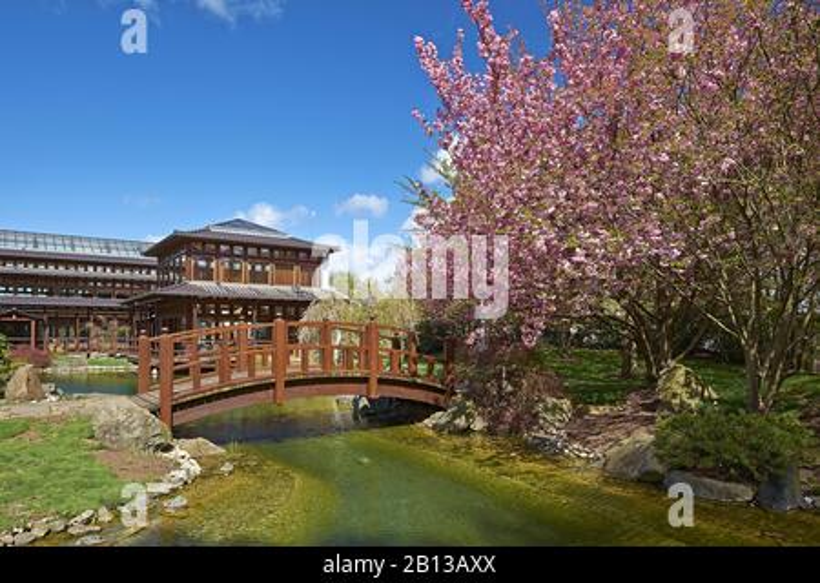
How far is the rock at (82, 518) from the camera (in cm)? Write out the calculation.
Endpoints: (69, 520), (94, 517)
True size ≈ 35.6 cm
Apparent size = √((94 − 69)² + (520 − 517)²) = 25 px
Focal length ≈ 590 px
Distance from the camera = focal length × true size / apparent size = 590 × 35.6 / 25 = 840.2 cm
